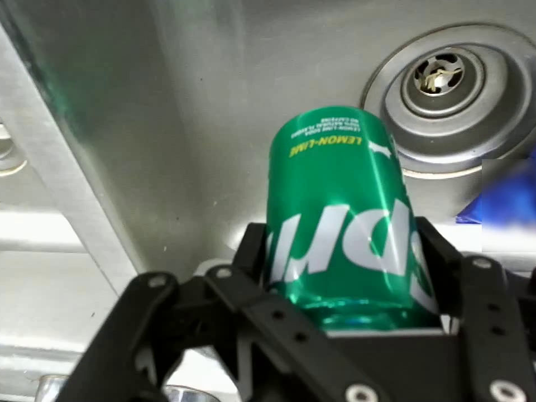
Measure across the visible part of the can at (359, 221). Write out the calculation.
True span ≈ 5.2 cm
Edges: (266, 246), (411, 208)
Apparent span = √((411 - 266)² + (246 - 208)²) = 150 px
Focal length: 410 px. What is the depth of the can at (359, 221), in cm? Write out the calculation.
Distance from the camera = focal length × true span / apparent span = 410 × 5.2 / 150 = 14.2 cm
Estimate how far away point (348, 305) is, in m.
0.117
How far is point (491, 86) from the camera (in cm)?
28.5
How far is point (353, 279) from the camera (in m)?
0.121
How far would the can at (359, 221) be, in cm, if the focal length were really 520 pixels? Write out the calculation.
Distance from the camera = focal length × true span / apparent span = 520 × 5.2 / 150 = 18.0 cm
